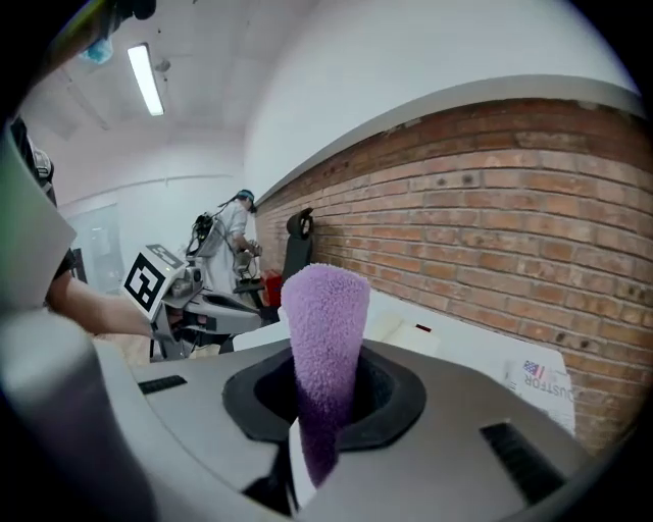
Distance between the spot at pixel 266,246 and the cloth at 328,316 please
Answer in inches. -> about 92.3 inches
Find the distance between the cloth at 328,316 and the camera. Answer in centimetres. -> about 6.3 centimetres
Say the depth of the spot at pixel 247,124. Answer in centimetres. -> about 210.1 centimetres
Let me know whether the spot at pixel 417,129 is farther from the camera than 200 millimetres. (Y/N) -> Y
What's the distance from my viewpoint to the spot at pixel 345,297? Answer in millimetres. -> about 68 millimetres
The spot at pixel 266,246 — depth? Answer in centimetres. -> about 220.9 centimetres
